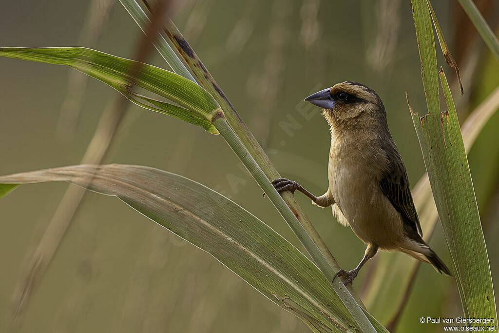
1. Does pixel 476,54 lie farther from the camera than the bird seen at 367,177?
no
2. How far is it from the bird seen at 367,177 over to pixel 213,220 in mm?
about 120 mm
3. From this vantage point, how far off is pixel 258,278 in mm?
about 225 mm
